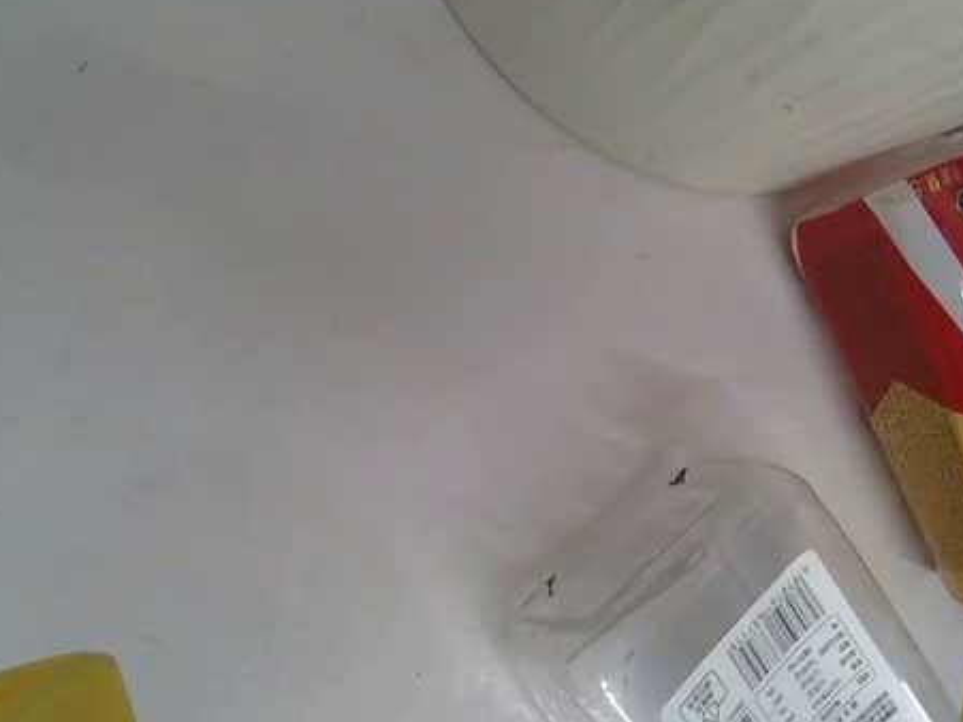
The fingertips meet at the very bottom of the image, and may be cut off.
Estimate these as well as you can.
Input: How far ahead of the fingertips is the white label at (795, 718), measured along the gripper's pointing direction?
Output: 8.4 cm
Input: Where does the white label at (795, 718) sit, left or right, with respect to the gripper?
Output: right
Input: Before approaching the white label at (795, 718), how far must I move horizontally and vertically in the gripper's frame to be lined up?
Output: right 6.4 cm, down 9.5 cm
